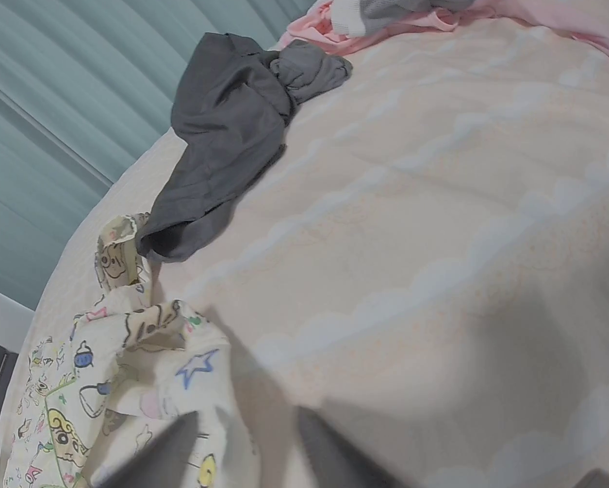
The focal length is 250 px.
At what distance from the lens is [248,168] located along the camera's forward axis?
237 millimetres

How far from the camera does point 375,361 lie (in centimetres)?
9.8

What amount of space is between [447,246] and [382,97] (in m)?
0.174

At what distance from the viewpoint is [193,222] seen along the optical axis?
214 millimetres

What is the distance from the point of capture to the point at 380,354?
9.9cm

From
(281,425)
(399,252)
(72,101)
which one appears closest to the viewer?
(281,425)

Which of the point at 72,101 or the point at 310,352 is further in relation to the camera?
the point at 72,101

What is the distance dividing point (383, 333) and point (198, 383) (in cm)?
8.5

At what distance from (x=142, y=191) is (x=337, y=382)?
1.824 ft

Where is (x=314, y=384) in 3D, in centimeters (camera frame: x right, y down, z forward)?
(0.7, 6.1, 10.1)

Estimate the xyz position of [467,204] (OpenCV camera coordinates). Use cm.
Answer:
(8.1, -2.1, 11.9)

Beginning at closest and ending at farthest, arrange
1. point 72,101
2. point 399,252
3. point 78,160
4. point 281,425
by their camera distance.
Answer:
point 281,425 → point 399,252 → point 72,101 → point 78,160

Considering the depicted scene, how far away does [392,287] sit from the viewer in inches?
4.47

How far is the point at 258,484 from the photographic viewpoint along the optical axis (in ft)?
0.254

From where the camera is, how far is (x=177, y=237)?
0.214 metres

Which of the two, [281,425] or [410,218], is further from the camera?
[410,218]

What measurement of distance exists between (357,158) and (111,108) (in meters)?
1.418

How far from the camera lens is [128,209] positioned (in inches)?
18.37

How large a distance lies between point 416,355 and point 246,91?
310mm

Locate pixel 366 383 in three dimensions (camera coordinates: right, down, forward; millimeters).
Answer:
(27, 55, 93)

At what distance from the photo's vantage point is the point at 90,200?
46.29 inches

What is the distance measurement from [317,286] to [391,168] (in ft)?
0.290
